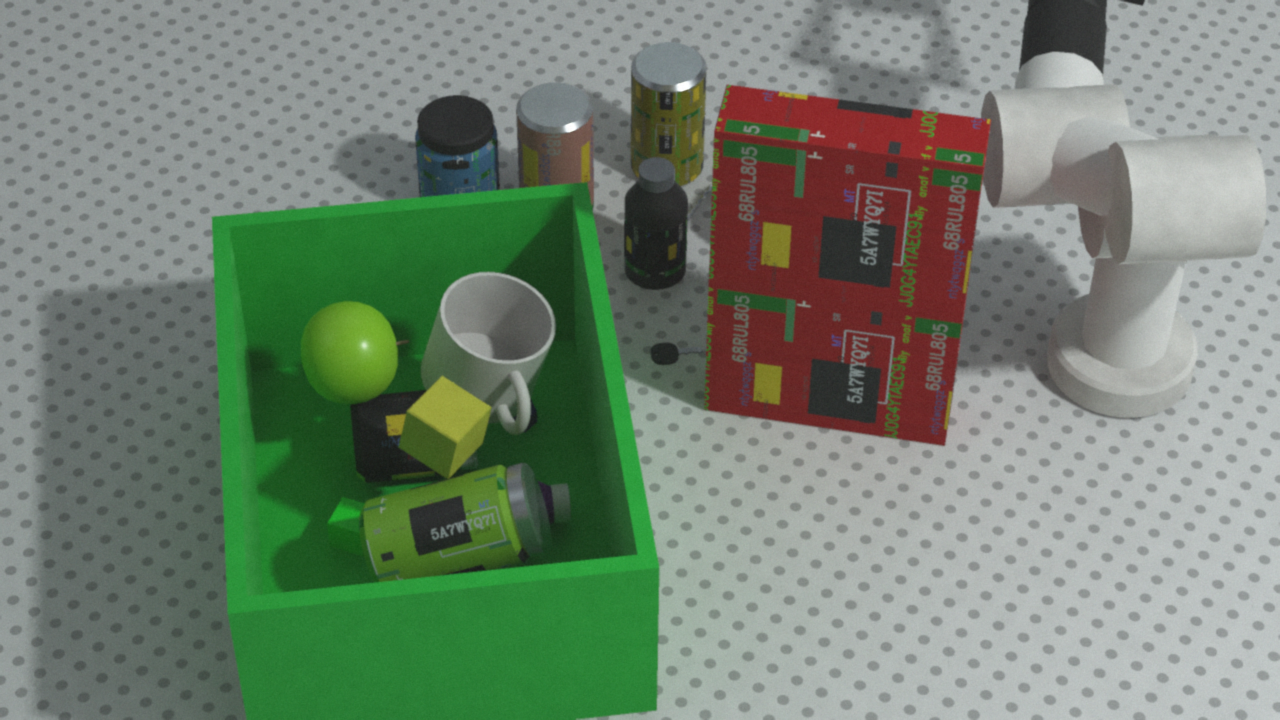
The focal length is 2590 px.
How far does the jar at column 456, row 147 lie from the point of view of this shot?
Its depth is about 7.3 ft.

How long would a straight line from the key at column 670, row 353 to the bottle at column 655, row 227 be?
approx 0.4 ft

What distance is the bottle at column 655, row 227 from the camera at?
Roughly 7.2 ft from the viewpoint.

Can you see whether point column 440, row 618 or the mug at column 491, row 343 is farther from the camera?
The mug at column 491, row 343, it's more distant.

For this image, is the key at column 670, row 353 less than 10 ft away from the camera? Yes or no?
yes

